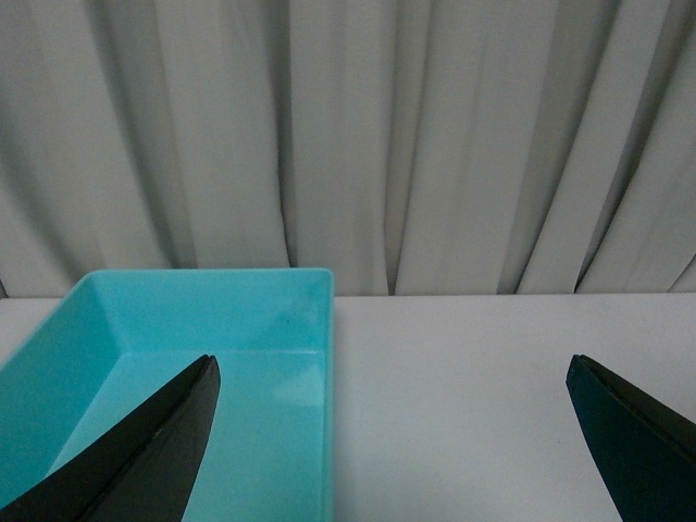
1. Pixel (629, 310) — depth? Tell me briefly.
Seen from the camera, pixel (629, 310) lies at a depth of 546 millimeters.
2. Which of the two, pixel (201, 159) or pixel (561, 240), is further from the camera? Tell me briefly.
Between pixel (201, 159) and pixel (561, 240), the one lying at greater depth is pixel (561, 240).
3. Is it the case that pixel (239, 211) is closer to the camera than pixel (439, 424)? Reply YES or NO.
NO
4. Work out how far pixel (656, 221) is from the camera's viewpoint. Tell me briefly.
The camera sees pixel (656, 221) at a depth of 508 millimeters.
